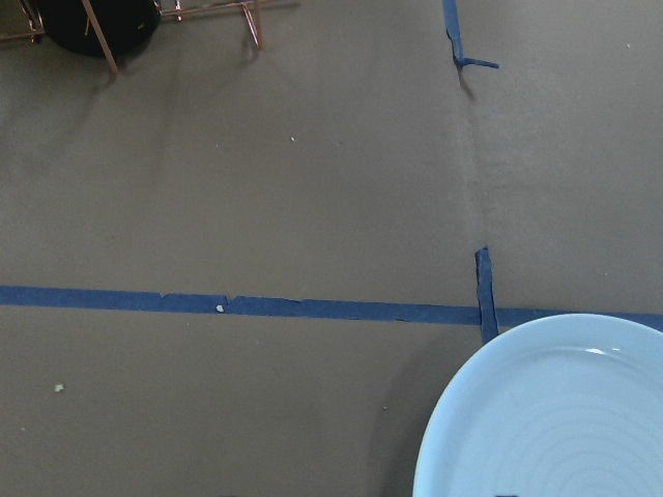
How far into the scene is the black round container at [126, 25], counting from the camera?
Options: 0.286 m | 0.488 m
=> 0.286 m
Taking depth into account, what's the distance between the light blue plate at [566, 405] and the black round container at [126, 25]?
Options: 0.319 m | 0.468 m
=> 0.319 m
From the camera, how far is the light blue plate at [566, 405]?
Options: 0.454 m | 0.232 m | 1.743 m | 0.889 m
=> 0.232 m
